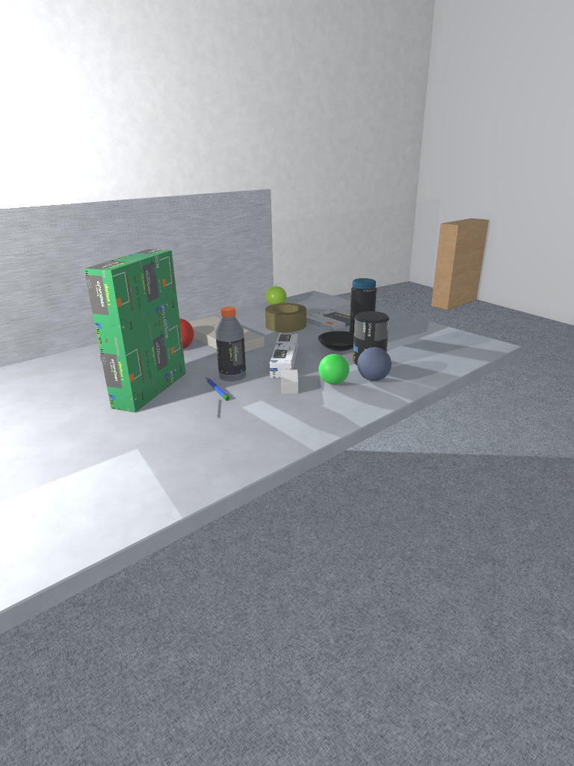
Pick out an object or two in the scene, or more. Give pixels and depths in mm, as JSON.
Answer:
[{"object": "bottle", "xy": [230, 346], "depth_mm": 981}, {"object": "pencil", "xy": [218, 389], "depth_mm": 959}]

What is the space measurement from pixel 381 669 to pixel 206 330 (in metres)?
0.980

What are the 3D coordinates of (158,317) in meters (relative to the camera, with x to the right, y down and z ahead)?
(-0.247, -0.125, 0.927)

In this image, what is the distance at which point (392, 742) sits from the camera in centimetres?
109.1

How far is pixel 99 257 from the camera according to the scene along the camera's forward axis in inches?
55.23

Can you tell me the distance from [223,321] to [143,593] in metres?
0.964

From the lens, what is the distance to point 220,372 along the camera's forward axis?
1.020 metres

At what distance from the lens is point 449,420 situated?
2.391m

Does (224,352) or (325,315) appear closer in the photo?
(224,352)

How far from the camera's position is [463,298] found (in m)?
4.144

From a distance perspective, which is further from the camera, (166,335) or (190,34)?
(190,34)

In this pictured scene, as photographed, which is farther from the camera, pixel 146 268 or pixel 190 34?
pixel 190 34

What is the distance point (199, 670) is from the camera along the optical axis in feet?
4.101

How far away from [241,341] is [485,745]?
104.7 centimetres

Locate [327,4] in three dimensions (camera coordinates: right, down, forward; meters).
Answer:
(0.296, -2.751, 3.517)

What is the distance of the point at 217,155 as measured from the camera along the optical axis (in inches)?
137.20

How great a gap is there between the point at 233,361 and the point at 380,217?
389.6 cm

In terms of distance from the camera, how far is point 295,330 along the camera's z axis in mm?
1291
